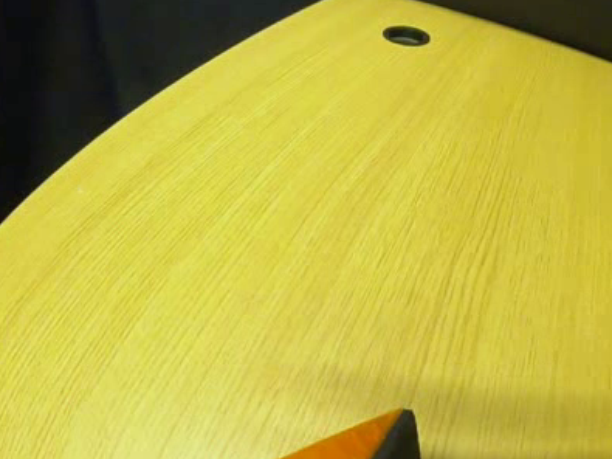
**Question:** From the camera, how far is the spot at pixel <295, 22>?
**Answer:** ~0.530 m

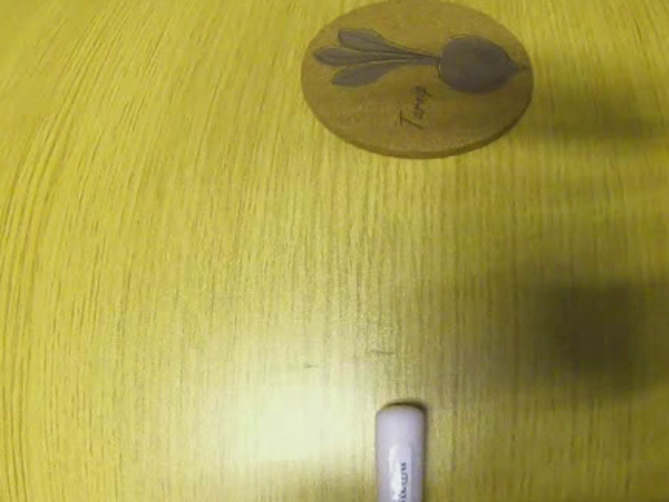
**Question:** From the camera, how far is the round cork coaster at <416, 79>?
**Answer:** ~0.153 m

